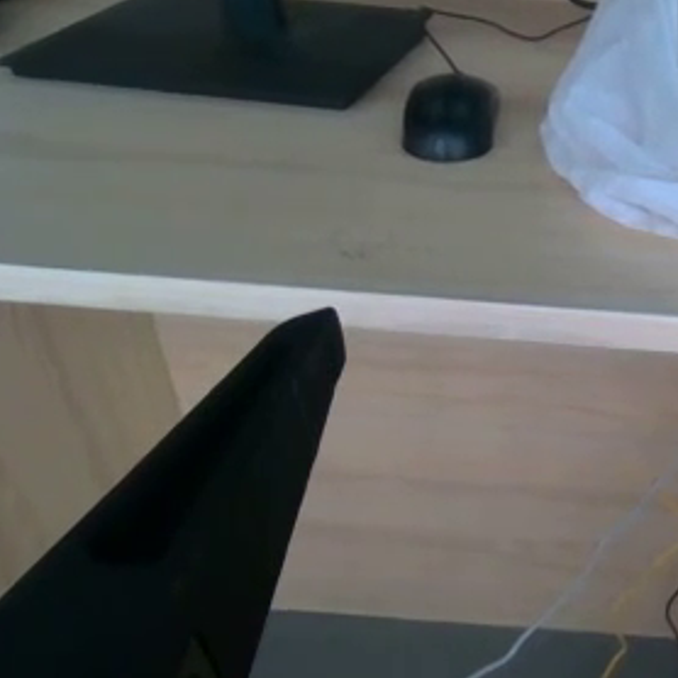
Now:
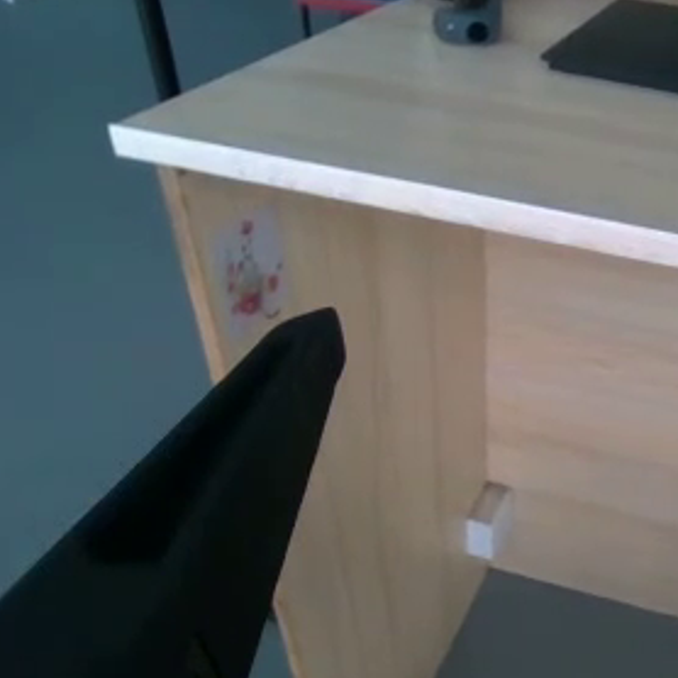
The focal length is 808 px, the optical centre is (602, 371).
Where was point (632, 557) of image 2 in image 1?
[384, 569]
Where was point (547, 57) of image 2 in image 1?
[5, 62]
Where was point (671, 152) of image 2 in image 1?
[97, 160]
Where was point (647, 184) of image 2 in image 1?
[28, 202]
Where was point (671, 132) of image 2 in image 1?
[116, 137]
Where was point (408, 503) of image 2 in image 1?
hidden
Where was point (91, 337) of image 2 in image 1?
out of view
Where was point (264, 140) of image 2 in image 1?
out of view
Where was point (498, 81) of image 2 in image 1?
out of view
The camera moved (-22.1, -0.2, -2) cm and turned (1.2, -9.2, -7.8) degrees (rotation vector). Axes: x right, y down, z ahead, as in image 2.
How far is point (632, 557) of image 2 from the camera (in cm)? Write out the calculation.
In image 1: (384, 569)
Lens distortion: small
With the camera's turn undone = (384, 569) rotated by (-1.2, 9.2, 7.8) degrees = (492, 558)
Shift in x = 492 - 632 = -140 px
Pixels from centre = 492 - 602 = -110 px
Depth = (focal length × move right - pixels from centre × move ahead) / shift = (808 × (-22.1) - (-110) × (-2)) / (-140) = (-17856.8 - 220) / (-140) = -18076.8 / (-140) = 129.1 cm
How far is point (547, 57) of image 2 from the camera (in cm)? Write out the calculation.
In image 1: (5, 62)
Lens distortion: too large to triangulate
Depth ≈ 57.3 cm
